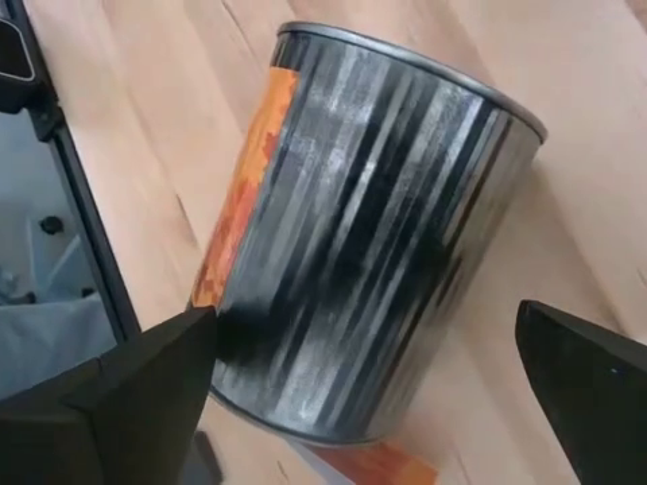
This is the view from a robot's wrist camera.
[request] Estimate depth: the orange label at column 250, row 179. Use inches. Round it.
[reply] Roughly 4 in.
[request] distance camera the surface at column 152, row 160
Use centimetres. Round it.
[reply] Roughly 22 cm.
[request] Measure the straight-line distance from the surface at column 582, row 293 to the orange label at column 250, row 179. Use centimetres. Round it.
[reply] Roughly 11 cm.
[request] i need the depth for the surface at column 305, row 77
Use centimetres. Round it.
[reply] Roughly 10 cm.
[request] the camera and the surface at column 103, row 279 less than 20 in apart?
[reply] Yes.
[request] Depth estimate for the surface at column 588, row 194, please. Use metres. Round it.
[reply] Roughly 0.14 m.
